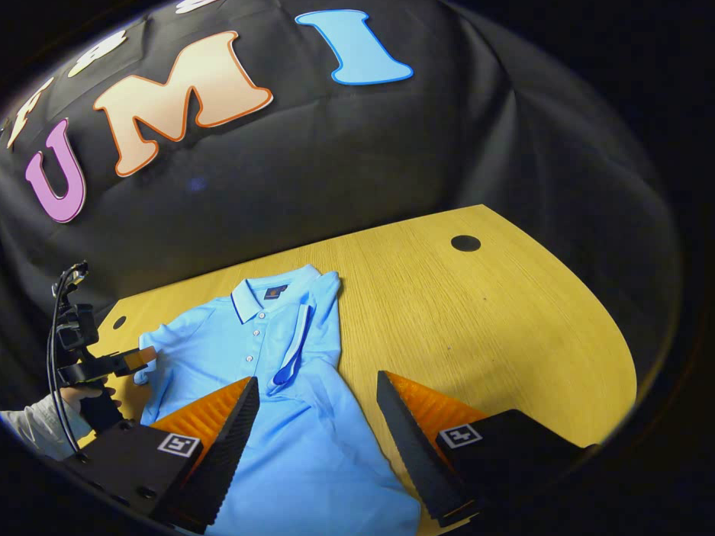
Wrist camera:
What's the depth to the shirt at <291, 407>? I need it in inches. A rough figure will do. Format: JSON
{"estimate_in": 8}
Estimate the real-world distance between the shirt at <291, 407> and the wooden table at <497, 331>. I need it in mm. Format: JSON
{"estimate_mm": 264}
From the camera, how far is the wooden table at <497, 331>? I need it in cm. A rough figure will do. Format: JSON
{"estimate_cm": 26}
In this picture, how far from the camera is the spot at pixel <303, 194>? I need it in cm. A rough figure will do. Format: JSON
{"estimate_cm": 44}
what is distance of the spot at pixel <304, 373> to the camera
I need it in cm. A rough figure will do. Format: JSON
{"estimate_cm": 24}
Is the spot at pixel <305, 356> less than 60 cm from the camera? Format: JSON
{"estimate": true}
